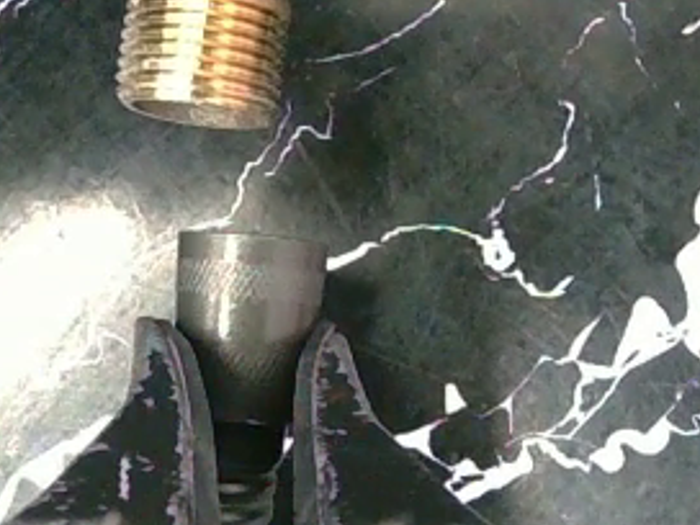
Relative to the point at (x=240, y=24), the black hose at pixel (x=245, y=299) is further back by 0.025 metres.
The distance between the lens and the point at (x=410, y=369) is 0.170 metres.
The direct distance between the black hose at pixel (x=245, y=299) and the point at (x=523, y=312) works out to 0.053 metres.
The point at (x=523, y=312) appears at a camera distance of 0.170 metres.
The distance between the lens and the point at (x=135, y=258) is 0.173 metres.
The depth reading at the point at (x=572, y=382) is 0.169 metres.
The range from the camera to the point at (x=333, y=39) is 0.174 metres.
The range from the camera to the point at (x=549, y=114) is 0.172 metres.
